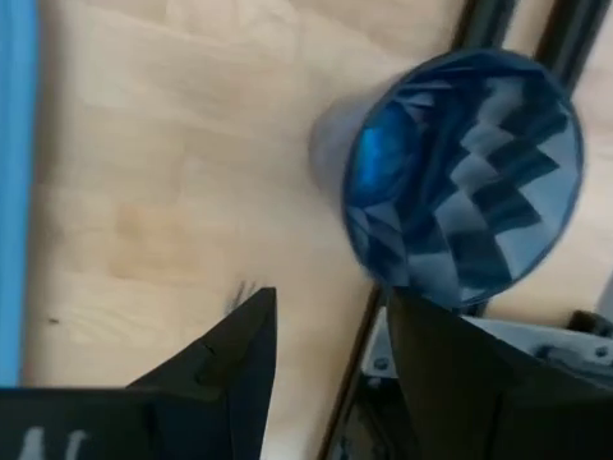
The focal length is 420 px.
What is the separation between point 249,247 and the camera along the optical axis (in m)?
0.25

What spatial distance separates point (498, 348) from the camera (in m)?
0.07

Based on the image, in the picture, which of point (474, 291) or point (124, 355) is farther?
point (124, 355)

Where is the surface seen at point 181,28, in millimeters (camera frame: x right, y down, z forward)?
(-64, -103, 208)

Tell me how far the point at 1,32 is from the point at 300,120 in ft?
0.50

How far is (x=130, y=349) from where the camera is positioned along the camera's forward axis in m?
0.25

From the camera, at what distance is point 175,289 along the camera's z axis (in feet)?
0.81

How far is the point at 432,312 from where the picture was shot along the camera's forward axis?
8.8 centimetres

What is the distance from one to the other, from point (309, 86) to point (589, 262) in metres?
0.24

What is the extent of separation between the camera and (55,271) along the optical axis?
229 mm

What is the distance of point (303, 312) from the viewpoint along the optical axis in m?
0.27

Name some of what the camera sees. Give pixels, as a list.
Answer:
- cup [468,179]

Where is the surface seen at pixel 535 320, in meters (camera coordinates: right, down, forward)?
(0.168, 0.066, 0.306)

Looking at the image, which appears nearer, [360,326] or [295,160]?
[295,160]

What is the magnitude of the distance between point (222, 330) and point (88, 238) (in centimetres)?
18.6

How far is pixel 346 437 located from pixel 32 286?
0.22m

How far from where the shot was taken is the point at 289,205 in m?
0.25

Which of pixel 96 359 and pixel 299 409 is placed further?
pixel 299 409
